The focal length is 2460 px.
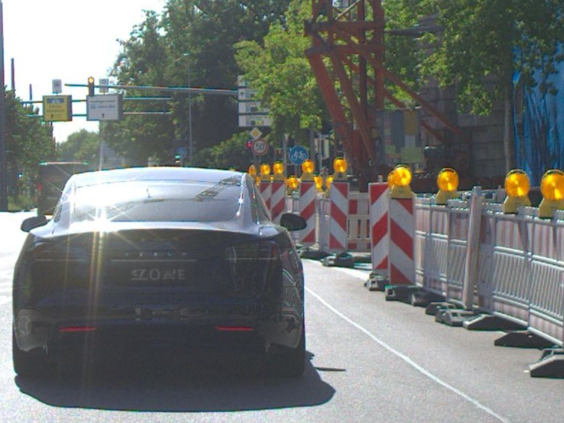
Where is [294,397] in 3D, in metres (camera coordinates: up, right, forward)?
(-1.14, 0.08, 15.25)

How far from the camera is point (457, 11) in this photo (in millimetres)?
49155

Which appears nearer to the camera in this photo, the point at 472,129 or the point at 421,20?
the point at 472,129

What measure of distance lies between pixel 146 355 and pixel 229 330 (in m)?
0.64

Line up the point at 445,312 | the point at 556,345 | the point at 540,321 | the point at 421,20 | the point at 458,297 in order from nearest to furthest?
the point at 556,345 < the point at 540,321 < the point at 445,312 < the point at 458,297 < the point at 421,20

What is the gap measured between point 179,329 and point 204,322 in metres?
0.23

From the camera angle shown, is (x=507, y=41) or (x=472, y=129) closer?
(x=507, y=41)

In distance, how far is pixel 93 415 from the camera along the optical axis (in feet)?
46.5

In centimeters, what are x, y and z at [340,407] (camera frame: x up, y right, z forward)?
(-116, 35, 1470)

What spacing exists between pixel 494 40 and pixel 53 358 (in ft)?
91.6

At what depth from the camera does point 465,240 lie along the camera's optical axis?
82.6ft

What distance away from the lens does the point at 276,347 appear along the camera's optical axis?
1562 centimetres

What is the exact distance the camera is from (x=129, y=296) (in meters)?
15.6

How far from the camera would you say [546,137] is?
54317 mm

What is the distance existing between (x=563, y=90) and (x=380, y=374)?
35676mm

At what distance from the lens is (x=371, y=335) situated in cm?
2077

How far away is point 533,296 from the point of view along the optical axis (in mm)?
21141

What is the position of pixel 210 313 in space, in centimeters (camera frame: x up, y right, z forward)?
(-64, -45, 1554)

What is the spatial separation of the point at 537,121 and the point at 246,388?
3253 centimetres

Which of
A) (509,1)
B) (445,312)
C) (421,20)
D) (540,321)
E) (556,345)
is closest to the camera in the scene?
(556,345)

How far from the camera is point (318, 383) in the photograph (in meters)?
16.3

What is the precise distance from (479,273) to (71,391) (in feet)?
28.4

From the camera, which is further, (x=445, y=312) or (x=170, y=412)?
(x=445, y=312)
